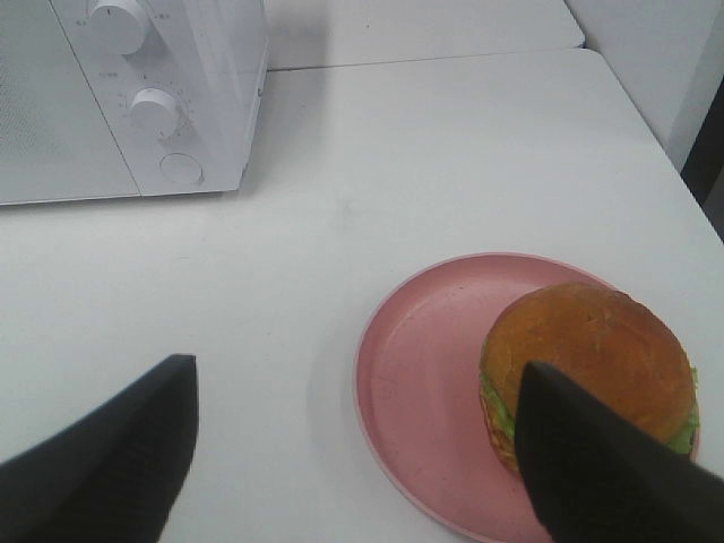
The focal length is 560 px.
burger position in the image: (588, 338)
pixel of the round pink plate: (419, 362)
